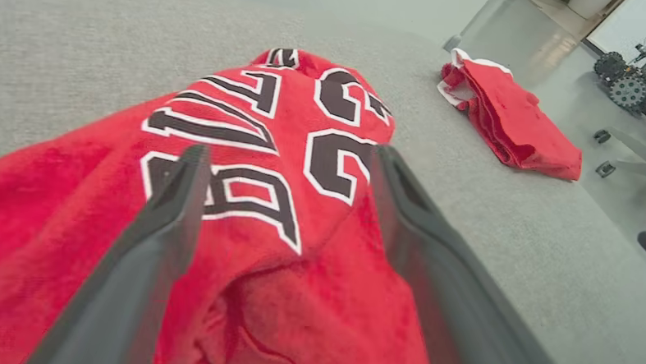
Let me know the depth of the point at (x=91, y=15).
about 23.5cm
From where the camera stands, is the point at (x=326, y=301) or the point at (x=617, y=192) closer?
the point at (x=326, y=301)
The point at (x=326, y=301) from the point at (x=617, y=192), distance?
about 177.2cm
